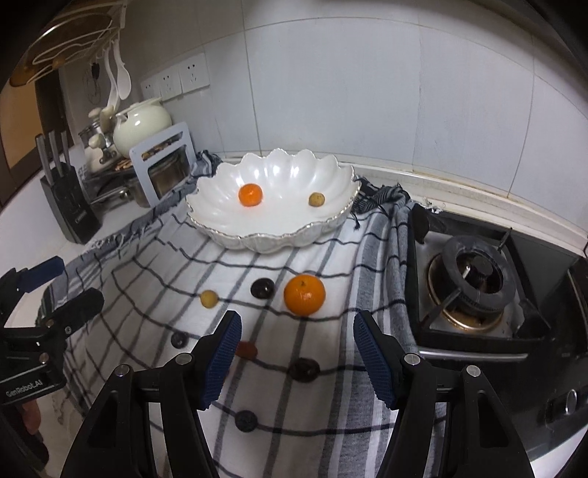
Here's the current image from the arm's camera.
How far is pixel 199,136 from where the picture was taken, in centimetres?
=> 49.2
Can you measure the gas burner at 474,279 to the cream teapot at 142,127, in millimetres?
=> 655
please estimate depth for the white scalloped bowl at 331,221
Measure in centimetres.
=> 27.6
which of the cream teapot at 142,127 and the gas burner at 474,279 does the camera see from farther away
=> cream teapot
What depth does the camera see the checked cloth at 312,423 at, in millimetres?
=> 162
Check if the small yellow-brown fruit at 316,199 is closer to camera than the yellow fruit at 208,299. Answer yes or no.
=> No.
